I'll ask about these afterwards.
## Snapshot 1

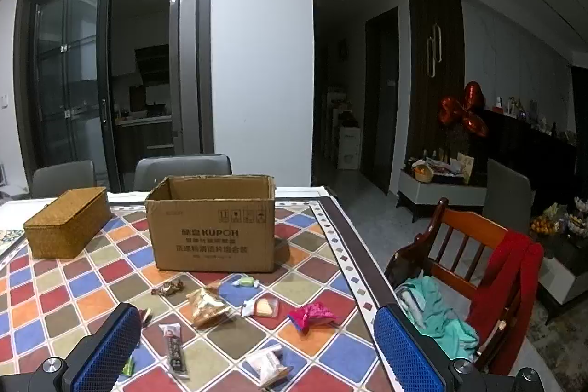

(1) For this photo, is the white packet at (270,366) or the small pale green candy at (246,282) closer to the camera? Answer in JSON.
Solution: {"estimate": "white packet"}
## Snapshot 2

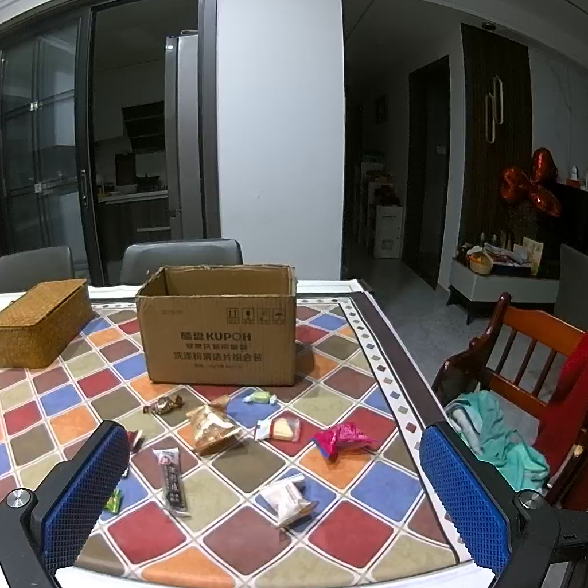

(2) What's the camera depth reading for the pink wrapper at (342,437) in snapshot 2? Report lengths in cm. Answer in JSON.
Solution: {"estimate_cm": 38.8}
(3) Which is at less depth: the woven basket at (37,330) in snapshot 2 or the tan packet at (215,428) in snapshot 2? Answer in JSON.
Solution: {"estimate": "tan packet"}
